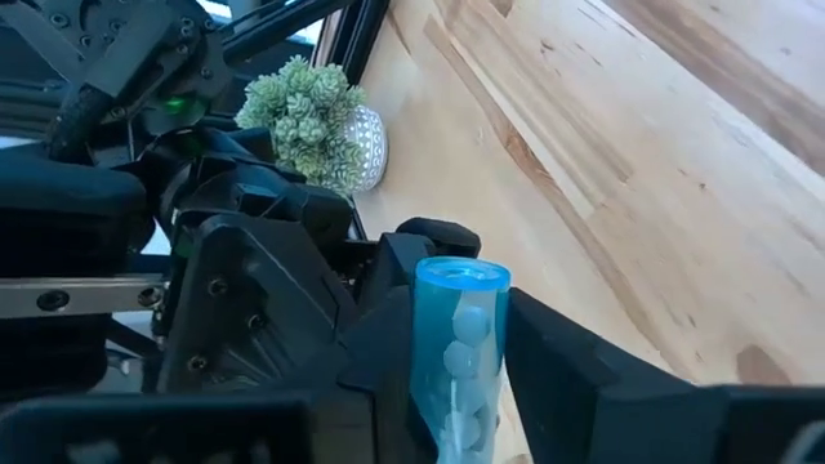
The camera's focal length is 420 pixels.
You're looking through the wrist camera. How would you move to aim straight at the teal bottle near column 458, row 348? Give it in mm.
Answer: Left: 2 mm, down: 4 mm
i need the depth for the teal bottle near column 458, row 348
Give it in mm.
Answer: 97 mm
